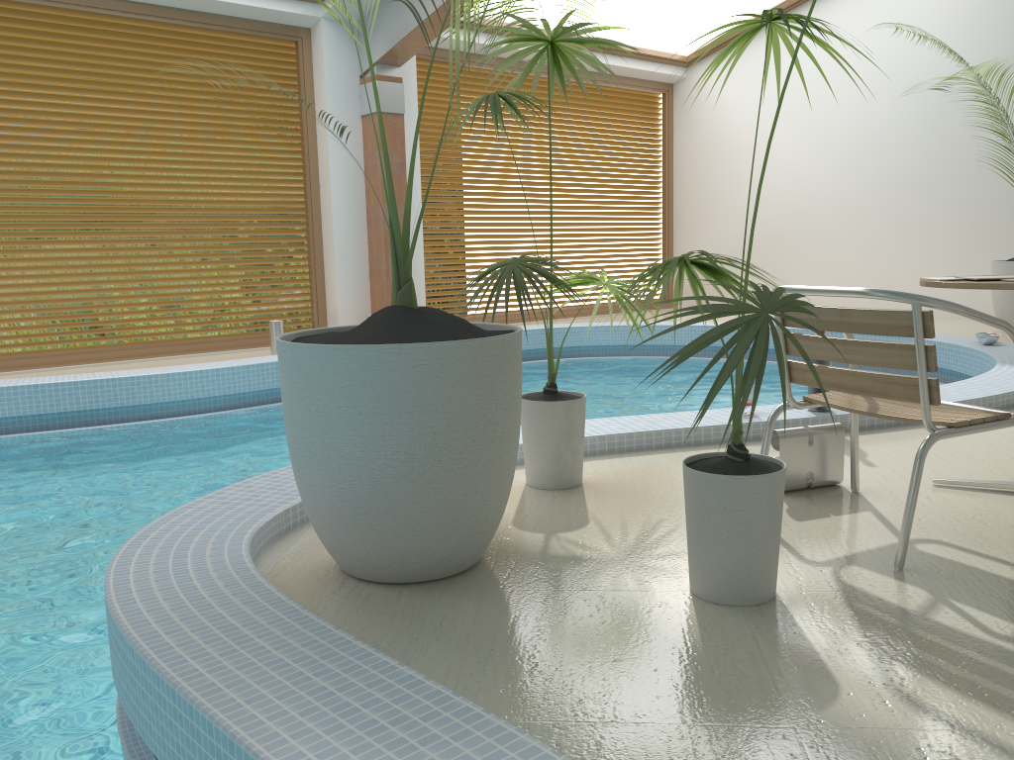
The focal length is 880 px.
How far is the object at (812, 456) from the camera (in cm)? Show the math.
Edges: (771, 444), (844, 444)
Actual size ~ 25.8 cm
Apparent size = 844 - 771 = 73 px
Depth = focal length * actual size / apparent size = 880 * 25.8 / 73 = 311.0 cm
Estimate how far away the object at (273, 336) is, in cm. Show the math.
Edges: (274, 319), (276, 354)
Actual size ~ 29.9 cm
Apparent size = sqrt((276 - 274)**2 + (354 - 319)**2) = 35 px
Depth = focal length * actual size / apparent size = 880 * 29.9 / 35 = 751.8 cm
